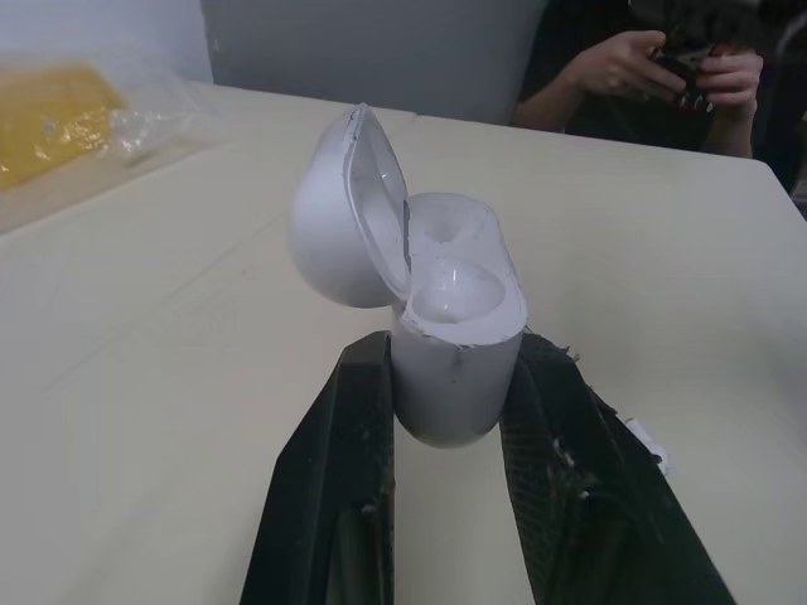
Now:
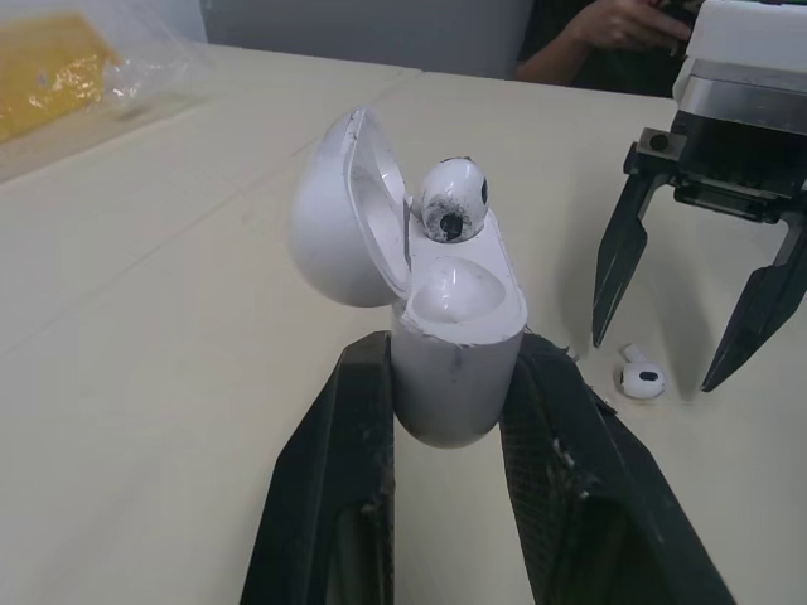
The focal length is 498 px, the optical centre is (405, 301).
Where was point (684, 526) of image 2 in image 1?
on the gripper
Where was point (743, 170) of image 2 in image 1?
moved
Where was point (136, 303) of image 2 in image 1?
[132, 356]
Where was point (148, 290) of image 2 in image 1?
[145, 342]
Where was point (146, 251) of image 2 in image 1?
[145, 301]
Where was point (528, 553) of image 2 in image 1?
on the gripper
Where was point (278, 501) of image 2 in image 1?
on the gripper
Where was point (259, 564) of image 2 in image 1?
on the gripper
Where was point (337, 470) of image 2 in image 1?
on the gripper
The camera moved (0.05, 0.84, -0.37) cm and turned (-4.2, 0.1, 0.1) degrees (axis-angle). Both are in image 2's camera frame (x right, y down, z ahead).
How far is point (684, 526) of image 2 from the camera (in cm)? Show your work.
Match in image 1: it moves with the camera, so can't triangulate
Depth by eye ~ 5.8 cm
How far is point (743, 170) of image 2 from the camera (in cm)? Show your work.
Match in image 1: it moved, so can't triangulate
Depth by eye ~ 16.3 cm
